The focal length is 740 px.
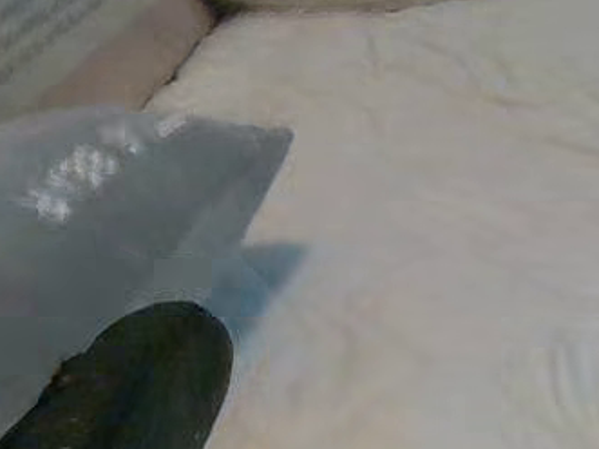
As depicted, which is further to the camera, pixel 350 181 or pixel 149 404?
pixel 350 181

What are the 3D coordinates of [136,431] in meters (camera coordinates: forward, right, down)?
(0.072, -0.015, 0.020)

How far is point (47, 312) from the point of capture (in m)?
0.303

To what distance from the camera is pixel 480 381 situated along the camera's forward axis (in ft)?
1.332

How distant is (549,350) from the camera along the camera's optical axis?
421mm

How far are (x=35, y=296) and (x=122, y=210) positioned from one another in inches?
2.72

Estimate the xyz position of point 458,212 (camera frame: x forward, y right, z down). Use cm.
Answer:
(57.4, 12.4, -0.9)

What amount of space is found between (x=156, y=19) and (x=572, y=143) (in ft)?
1.847

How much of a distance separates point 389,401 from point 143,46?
0.649 m

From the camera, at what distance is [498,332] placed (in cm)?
44.1

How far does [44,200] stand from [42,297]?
5.7 cm

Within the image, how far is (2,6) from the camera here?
0.720m

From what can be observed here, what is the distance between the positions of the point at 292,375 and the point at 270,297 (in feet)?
0.275

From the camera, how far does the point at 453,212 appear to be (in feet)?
1.886

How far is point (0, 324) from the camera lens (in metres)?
0.289

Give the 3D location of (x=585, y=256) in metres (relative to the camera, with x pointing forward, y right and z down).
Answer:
(0.500, 0.199, 0.022)

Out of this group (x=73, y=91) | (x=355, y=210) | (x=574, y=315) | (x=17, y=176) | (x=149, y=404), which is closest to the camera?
(x=149, y=404)

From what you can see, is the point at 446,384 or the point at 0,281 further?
the point at 446,384

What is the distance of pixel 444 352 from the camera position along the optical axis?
43.3cm

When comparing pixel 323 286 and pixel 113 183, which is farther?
pixel 323 286

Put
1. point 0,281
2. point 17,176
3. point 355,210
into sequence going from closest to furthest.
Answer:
point 0,281, point 17,176, point 355,210

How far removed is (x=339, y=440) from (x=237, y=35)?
0.785m

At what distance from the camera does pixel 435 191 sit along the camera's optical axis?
61.2 centimetres
